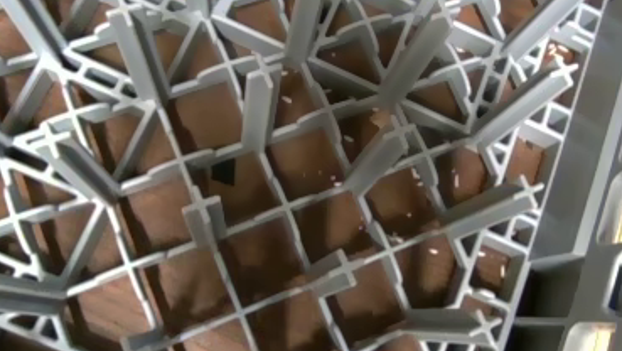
The distance from the camera to pixel (425,139) exceeds that to pixel (145,63) by 0.068 m.
Measured from the camera, pixel (160,302) is 0.262 m away.
The depth of pixel (307,166) is 0.287 m.
Seen from the camera, pixel (336,205) lies at a depth of 0.283 m.
The z-distance from the camera to pixel (619,120) is 0.261 m.
Straight-line distance, pixel (307,166) to pixel (145,63): 0.097 m.
From the lens, pixel (2,145) is about 0.253 m away.
